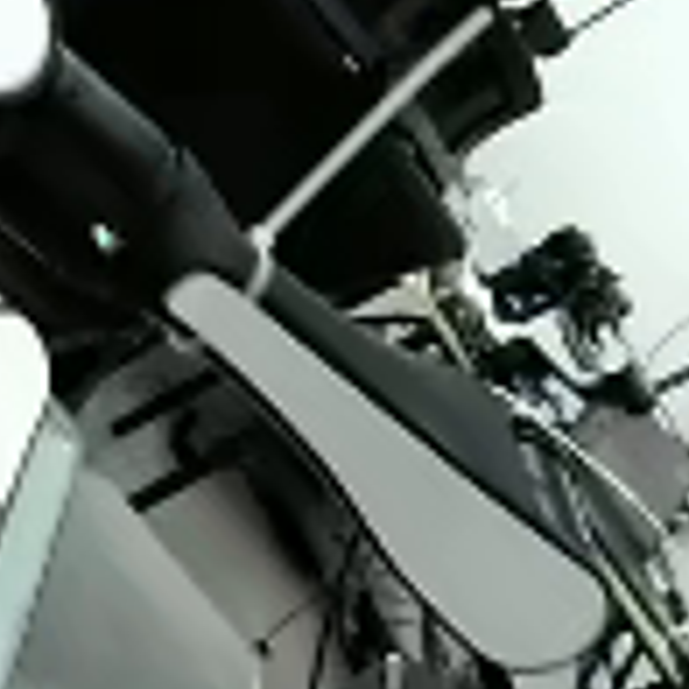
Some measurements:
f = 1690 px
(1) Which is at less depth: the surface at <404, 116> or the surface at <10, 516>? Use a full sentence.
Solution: Of the surface at <404, 116> and the surface at <10, 516>, the one in front from the camera's view is the surface at <10, 516>.
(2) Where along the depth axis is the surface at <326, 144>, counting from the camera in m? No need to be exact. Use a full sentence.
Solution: The image puts the surface at <326, 144> at a depth of 1.7m.
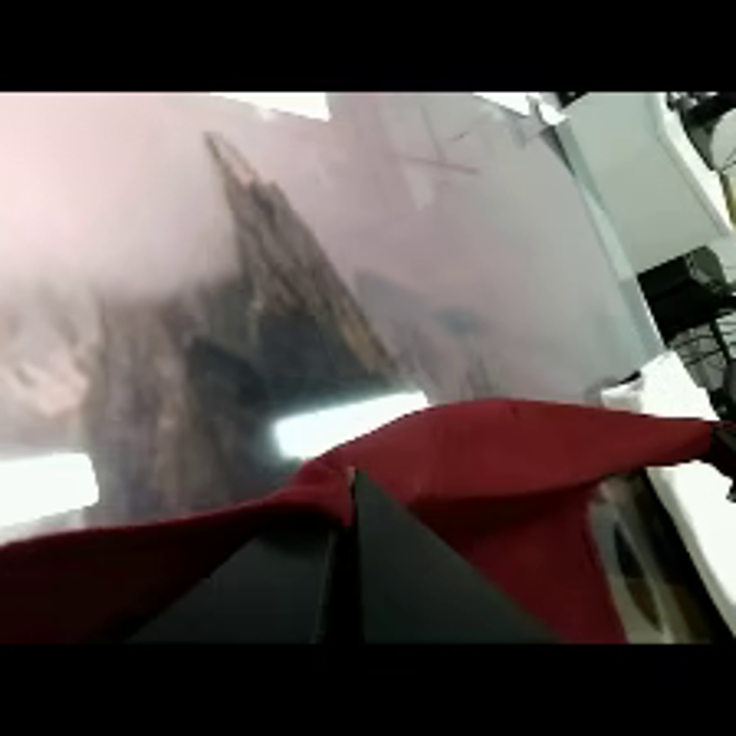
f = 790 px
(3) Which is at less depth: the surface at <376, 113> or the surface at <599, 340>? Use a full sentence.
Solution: Of the surface at <376, 113> and the surface at <599, 340>, the one in front from the camera's view is the surface at <376, 113>.
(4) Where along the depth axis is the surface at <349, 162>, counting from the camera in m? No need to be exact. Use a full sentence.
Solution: The image puts the surface at <349, 162> at a depth of 0.7m.
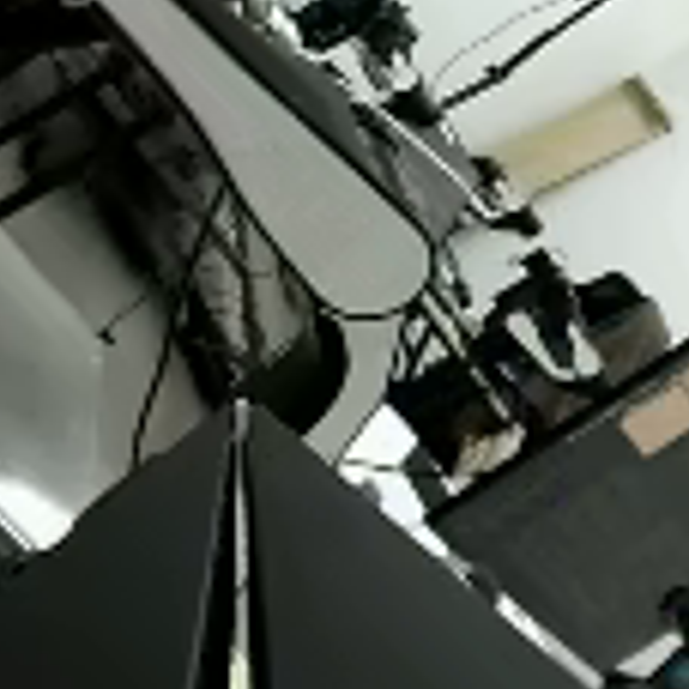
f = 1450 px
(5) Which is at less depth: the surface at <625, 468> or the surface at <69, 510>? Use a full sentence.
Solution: Of the surface at <625, 468> and the surface at <69, 510>, the one in front from the camera's view is the surface at <69, 510>.
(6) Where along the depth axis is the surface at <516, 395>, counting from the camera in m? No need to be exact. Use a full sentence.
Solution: The image puts the surface at <516, 395> at a depth of 3.3m.
